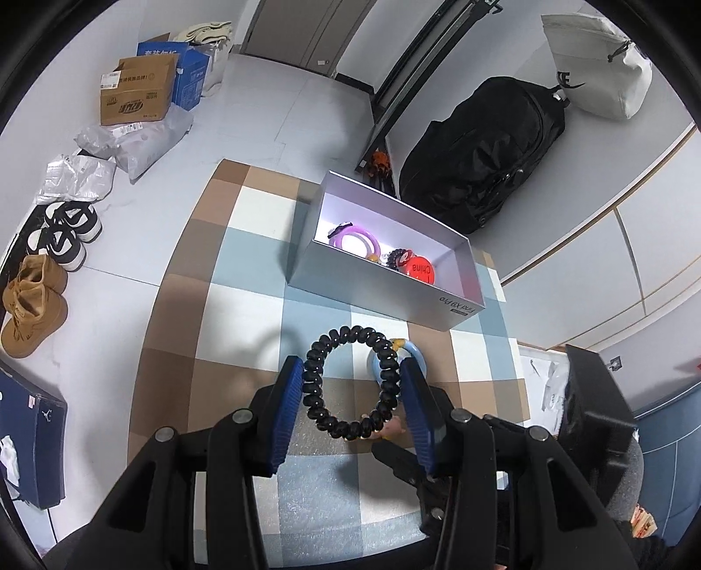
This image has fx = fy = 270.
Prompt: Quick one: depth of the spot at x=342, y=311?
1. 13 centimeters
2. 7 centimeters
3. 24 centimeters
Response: 3

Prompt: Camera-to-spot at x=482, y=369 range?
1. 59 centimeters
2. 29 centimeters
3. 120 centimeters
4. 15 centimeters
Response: 2

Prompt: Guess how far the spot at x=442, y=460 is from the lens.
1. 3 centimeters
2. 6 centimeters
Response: 2

